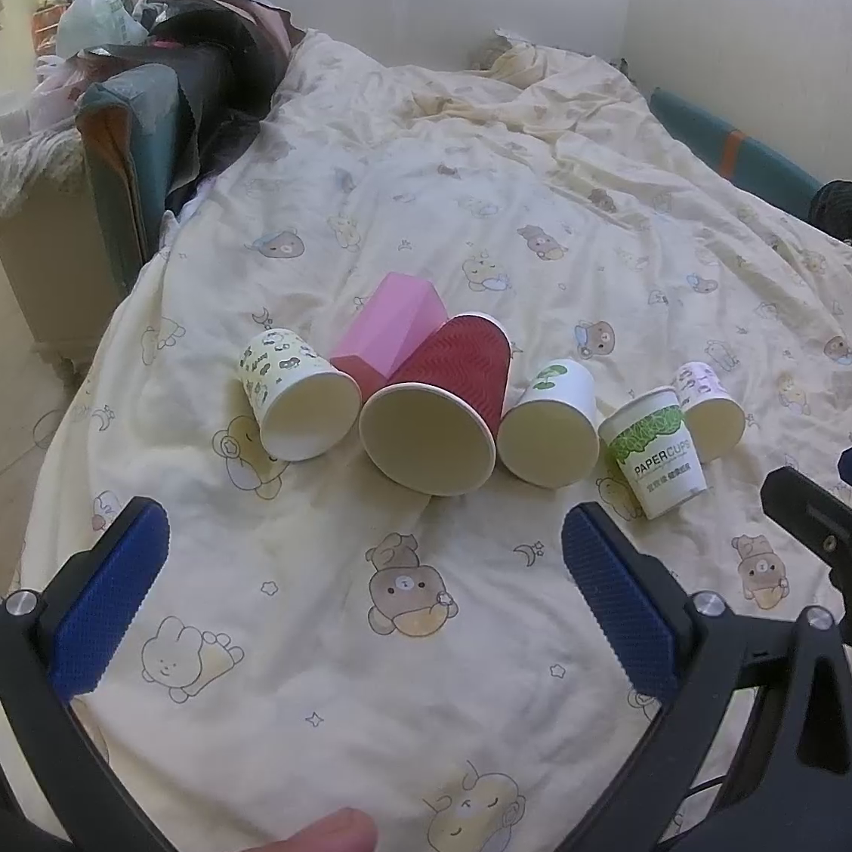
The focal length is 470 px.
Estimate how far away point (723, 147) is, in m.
0.953
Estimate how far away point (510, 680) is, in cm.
20.3
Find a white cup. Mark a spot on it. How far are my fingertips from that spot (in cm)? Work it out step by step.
Where the fingertips would meet: pixel (363, 492), depth ≈ 13.1 cm
White cup: pixel (304, 405), depth ≈ 28.5 cm
Forward = object depth - fingertip depth = 28.5 - 13.1 = 15.4 cm
Right of the fingertips ≈ -3.6 cm
Down from the fingertips ≈ -1.4 cm
Straight-line distance = √(forward² + right² + down²) = √(15.4² + (-3.6)² + (-1.4)²) = 15.9 cm
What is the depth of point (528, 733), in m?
0.177
